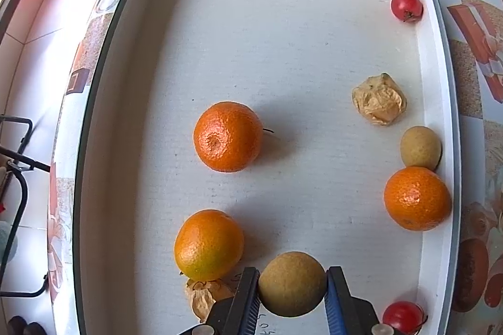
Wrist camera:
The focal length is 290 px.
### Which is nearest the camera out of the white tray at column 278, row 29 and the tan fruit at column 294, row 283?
The tan fruit

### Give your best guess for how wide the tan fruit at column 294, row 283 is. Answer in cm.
2.6 cm

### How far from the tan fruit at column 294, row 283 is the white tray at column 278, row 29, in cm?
15.9 cm

